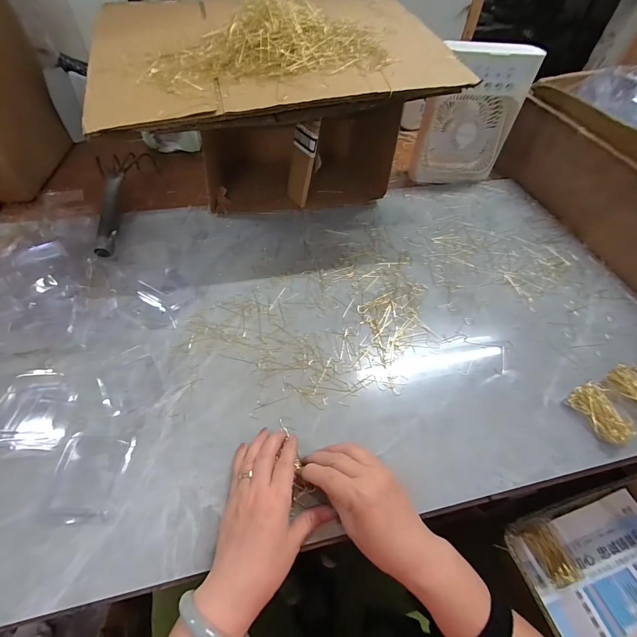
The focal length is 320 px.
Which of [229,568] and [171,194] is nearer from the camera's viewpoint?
[229,568]

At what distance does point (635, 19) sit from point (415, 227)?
1.360 meters

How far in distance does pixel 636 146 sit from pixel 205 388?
82.6 centimetres

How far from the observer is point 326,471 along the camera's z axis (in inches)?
12.74

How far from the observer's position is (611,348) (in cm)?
48.2

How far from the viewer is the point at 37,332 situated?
0.456 metres

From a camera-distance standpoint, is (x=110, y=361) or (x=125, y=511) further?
(x=110, y=361)

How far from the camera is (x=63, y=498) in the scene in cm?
34.0

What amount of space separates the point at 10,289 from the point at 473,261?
755 millimetres

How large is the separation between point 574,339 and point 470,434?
25.0 centimetres

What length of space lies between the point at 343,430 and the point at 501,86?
28.99 inches

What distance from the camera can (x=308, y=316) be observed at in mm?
498

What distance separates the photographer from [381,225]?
2.118 feet

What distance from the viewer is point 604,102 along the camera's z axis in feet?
2.455

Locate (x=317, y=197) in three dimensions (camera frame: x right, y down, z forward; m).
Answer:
(-0.002, -0.257, 0.687)

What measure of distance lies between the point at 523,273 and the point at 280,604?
922mm

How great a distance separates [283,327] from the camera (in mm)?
483

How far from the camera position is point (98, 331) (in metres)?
0.463

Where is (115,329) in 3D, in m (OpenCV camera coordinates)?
(-0.294, 0.016, 0.467)

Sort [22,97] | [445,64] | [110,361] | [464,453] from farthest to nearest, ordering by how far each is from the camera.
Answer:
[22,97], [445,64], [110,361], [464,453]

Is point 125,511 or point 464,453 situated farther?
point 464,453

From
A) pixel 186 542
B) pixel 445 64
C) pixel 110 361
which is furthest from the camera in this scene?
pixel 445 64

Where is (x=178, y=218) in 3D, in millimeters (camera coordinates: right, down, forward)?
(-276, -197, 637)
